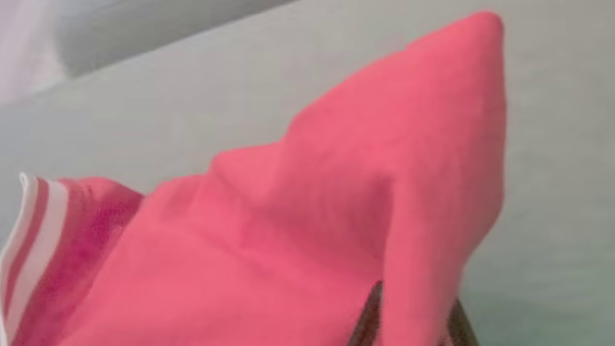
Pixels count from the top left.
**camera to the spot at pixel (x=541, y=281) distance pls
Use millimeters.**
158

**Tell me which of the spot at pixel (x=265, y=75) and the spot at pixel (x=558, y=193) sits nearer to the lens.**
spot at pixel (x=558, y=193)

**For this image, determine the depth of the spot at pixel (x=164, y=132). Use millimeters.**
305

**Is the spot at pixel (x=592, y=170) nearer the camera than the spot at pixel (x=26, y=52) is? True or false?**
true

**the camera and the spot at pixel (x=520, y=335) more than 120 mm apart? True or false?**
true

